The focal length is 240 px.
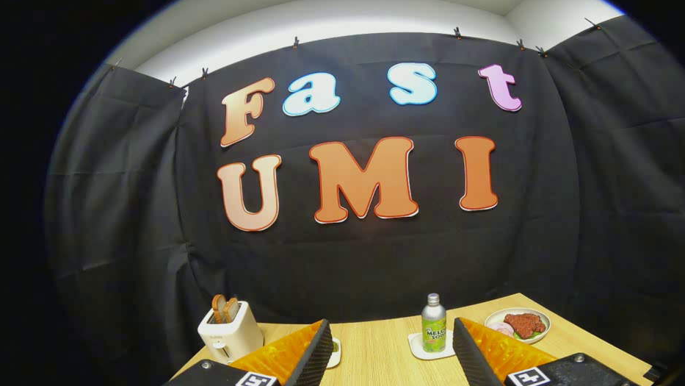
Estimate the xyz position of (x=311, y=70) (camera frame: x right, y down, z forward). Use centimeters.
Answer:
(-14.7, -55.5, 83.6)

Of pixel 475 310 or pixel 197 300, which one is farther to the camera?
pixel 197 300

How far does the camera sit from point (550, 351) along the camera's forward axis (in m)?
0.269

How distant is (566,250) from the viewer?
2.142 feet

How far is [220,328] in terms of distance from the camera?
42.0 cm

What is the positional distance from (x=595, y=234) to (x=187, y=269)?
1.738 metres

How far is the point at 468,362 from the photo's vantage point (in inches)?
3.00

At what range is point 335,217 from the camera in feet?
2.620

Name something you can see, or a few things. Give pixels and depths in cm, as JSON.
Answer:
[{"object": "wooden table", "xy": [400, 377], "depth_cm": 36.1}]

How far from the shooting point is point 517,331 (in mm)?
387

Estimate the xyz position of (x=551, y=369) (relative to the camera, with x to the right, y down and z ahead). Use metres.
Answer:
(0.071, 0.071, 0.036)

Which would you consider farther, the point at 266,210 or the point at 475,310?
the point at 266,210

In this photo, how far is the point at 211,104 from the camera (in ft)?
2.963

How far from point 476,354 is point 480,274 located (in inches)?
32.41

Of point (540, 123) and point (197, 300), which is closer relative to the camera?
point (540, 123)

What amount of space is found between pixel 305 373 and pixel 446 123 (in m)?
0.859

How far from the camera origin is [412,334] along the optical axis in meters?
0.529

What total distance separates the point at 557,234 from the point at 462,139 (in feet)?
1.978
